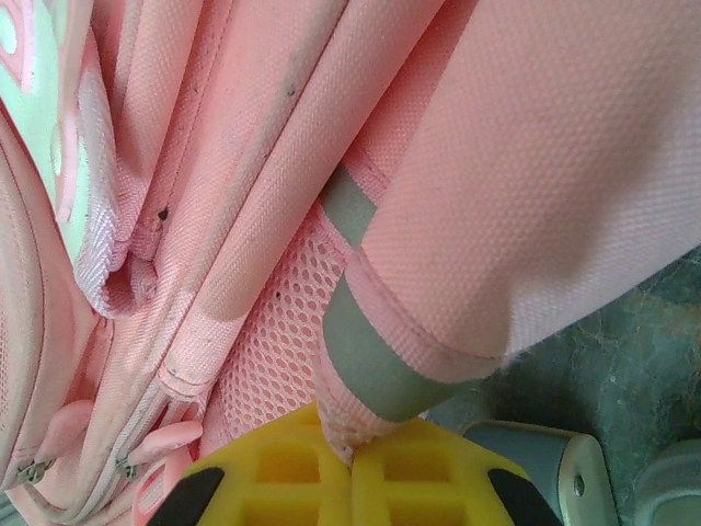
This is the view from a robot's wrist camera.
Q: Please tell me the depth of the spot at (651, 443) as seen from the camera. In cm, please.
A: About 13.2 cm.
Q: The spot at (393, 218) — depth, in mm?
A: Approximately 63 mm.
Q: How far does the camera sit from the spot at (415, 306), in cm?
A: Roughly 6.1 cm.
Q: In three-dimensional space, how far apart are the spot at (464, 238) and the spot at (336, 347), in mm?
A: About 27 mm.
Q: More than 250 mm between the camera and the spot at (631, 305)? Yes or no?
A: No.
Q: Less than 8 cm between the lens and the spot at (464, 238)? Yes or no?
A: Yes.
